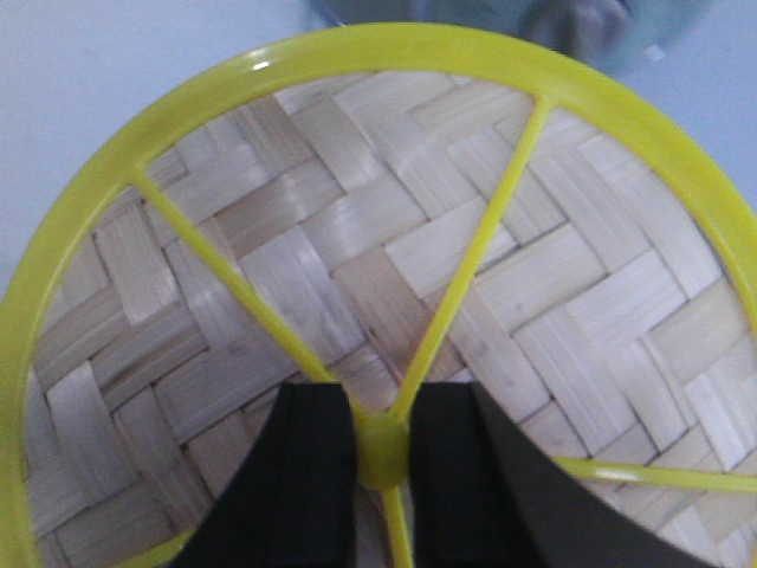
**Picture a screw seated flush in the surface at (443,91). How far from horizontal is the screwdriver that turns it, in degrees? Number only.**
79

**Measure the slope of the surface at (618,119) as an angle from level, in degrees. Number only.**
21

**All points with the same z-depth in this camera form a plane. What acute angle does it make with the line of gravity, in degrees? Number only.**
80

